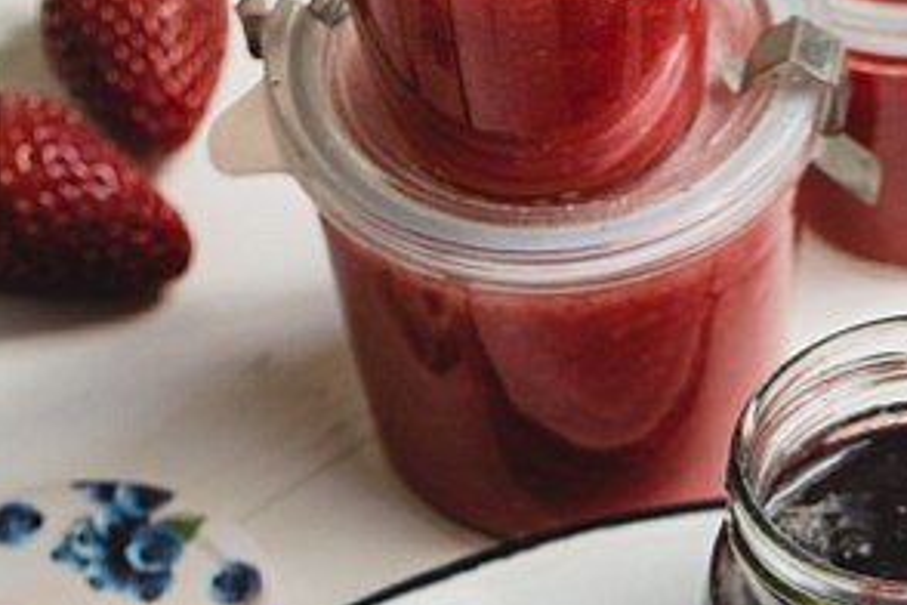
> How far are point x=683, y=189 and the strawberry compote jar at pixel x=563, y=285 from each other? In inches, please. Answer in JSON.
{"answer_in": 0.9}
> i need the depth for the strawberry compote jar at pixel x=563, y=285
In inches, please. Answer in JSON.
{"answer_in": 28.2}
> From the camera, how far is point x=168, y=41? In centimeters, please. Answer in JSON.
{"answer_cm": 79.8}
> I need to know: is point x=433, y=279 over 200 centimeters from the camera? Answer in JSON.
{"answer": false}
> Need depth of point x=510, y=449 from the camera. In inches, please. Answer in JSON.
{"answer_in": 29.6}
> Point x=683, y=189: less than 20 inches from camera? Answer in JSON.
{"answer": false}
